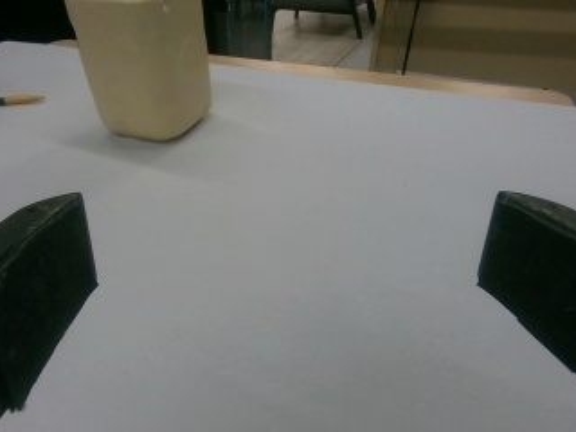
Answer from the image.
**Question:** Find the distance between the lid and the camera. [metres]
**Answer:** No lid in view, so I can't say.

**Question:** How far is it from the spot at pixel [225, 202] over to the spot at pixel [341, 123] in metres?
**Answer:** 0.152 m

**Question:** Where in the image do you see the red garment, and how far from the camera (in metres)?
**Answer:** The camera can't see the red garment from here.

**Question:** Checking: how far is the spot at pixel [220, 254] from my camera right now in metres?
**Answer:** 0.221 m

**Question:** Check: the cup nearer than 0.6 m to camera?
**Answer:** yes

